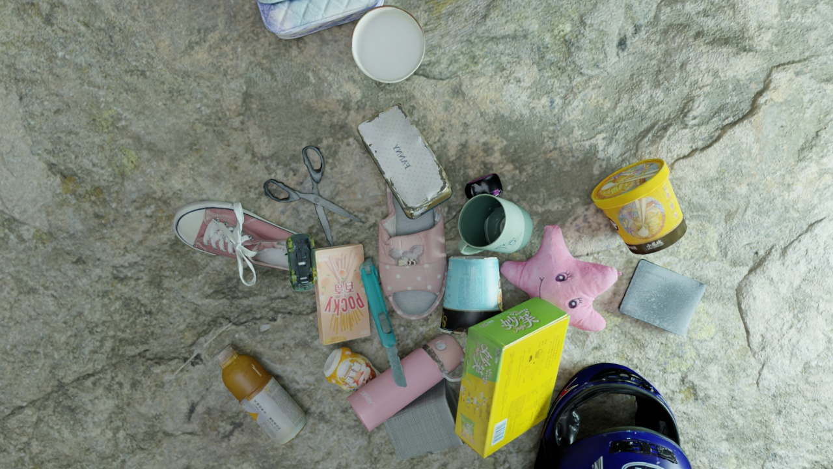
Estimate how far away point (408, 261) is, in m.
0.94
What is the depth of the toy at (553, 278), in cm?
96.3
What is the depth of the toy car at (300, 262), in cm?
93.8
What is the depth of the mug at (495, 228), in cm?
93.7
